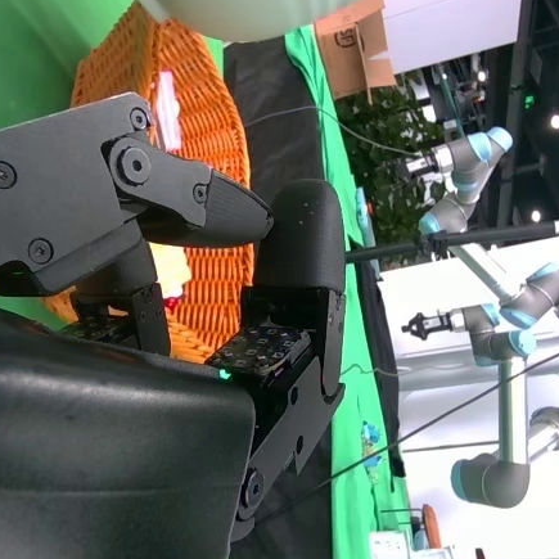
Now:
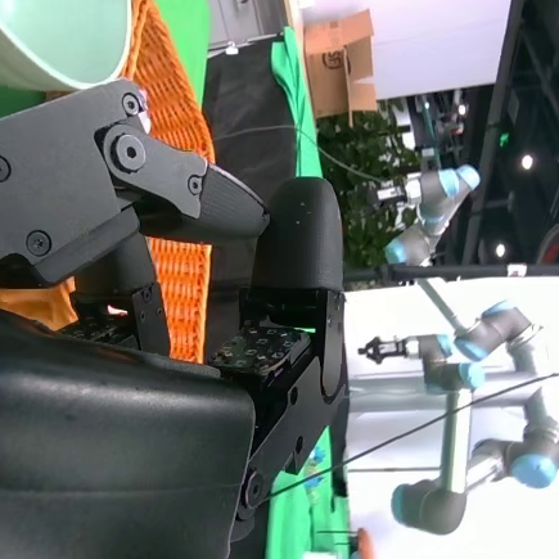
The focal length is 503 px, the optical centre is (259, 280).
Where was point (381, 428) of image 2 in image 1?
[432, 405]
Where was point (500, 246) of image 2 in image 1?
[535, 212]
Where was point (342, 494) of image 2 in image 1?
[399, 474]
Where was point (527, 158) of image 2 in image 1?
[556, 118]
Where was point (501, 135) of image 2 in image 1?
[526, 97]
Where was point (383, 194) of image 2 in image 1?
[413, 166]
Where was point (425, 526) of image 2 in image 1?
[489, 500]
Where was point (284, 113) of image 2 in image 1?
[304, 94]
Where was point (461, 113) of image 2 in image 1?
[482, 80]
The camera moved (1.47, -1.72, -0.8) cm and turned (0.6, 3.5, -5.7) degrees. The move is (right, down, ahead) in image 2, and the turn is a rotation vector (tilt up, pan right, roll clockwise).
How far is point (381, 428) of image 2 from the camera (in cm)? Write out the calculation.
Match in image 1: (432, 405)
Lens distortion: small
Corrected for the turn = (432, 405) rotated by (-0.6, -3.5, 5.7) degrees = (386, 423)
Disparity in x = 386 - 381 = 5 px, too small to triangulate
Estimated depth ≈ 182.7 cm
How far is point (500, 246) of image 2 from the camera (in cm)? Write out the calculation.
Match in image 1: (535, 212)
Lens distortion: small
Corrected for the turn = (535, 212) rotated by (-0.6, -3.5, 5.7) degrees = (501, 245)
Disparity in x = 501 - 500 = 1 px, too small to triangulate
Estimated depth ≈ 584.0 cm
